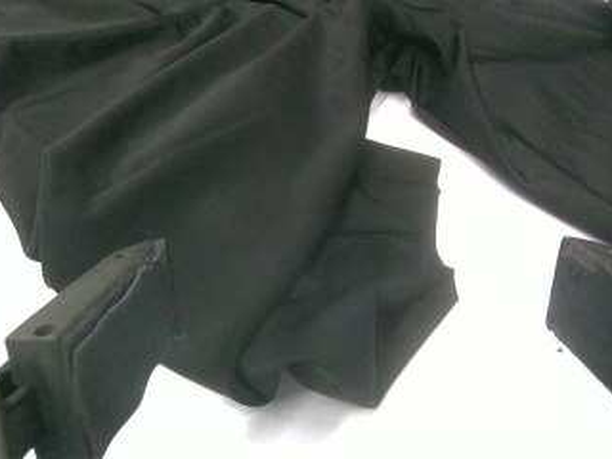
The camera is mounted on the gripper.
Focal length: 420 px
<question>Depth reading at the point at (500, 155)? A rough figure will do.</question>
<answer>About 20 cm from the camera.</answer>
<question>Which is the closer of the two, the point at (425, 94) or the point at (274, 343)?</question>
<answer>The point at (274, 343).</answer>
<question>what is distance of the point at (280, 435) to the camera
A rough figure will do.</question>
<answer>The camera is 13 cm from the point at (280, 435).</answer>
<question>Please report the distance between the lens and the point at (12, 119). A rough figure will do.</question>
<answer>Estimated at 20 cm.</answer>
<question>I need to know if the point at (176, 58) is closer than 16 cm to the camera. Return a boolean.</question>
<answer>False</answer>
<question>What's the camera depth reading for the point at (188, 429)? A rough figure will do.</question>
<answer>Its depth is about 13 cm.</answer>
